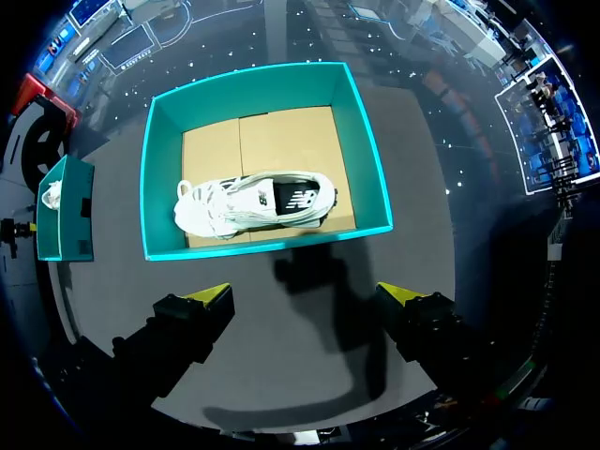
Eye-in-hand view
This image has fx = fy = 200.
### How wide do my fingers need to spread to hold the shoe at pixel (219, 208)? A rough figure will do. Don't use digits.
eight centimetres

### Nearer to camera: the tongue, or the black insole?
the tongue

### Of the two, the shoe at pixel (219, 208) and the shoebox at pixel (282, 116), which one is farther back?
the shoebox

